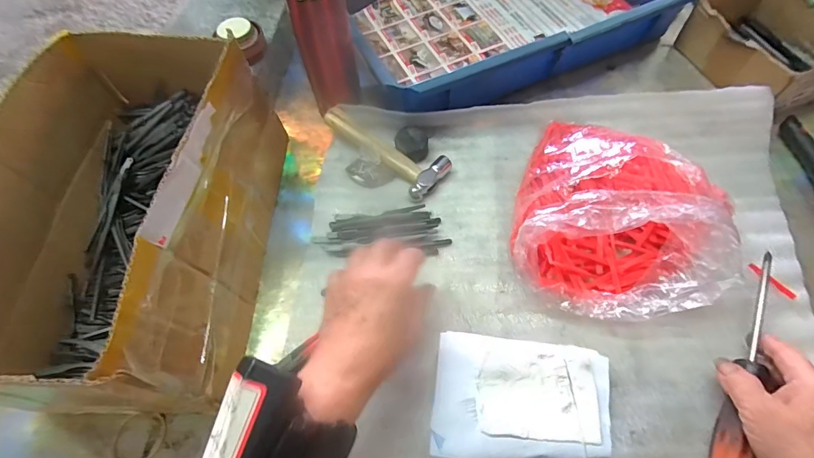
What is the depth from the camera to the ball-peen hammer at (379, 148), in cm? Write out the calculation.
Edges: (331, 108), (429, 192)
Real size parallel to the image plane: about 15.0 cm
Size in pixels = sqrt((429 - 331)^2 + (192 - 108)^2) = 129 px
Focal length: about 420 px
Distance = focal length * real size / size in pixels = 420 * 15.0 / 129 = 48.8 cm
